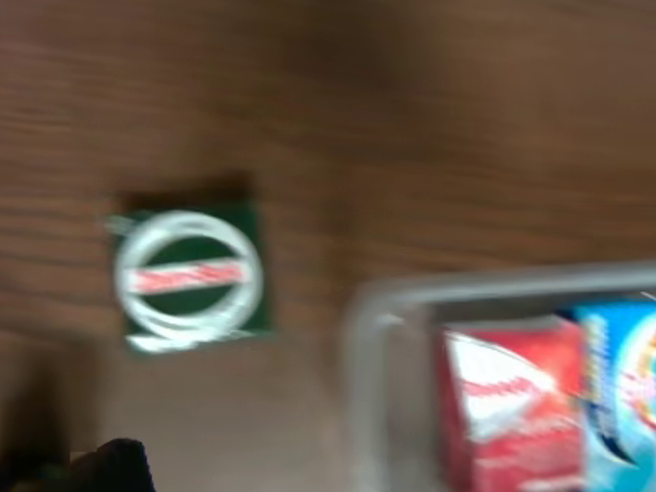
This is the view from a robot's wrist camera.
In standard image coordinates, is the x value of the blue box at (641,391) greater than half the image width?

yes

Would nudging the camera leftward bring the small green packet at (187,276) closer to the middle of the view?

yes

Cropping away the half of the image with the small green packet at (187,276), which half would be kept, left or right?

right

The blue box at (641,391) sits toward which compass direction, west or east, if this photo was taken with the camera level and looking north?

east

